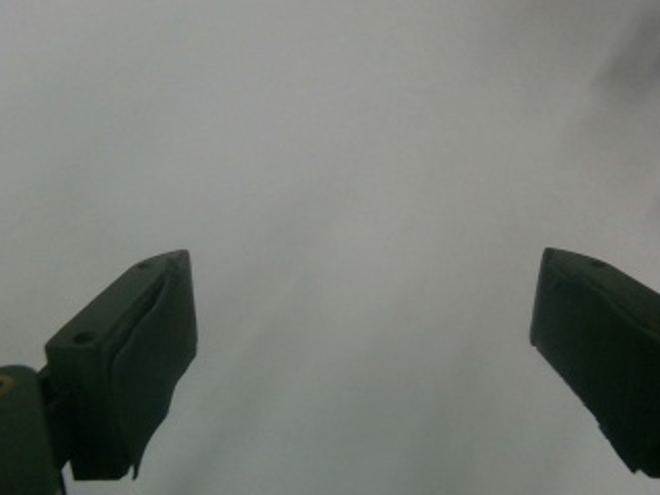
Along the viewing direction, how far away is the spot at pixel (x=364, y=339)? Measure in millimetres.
Maybe 181 millimetres.
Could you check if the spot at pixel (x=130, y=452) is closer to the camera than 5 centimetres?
No.
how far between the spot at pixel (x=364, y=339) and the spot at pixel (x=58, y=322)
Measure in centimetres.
The distance is about 11.6 centimetres.
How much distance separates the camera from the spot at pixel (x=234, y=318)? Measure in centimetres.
The depth is 17.5 centimetres.
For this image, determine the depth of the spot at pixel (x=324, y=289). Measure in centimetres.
It's about 18.5 centimetres away.
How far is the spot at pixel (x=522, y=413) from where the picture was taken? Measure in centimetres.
18.4 centimetres.
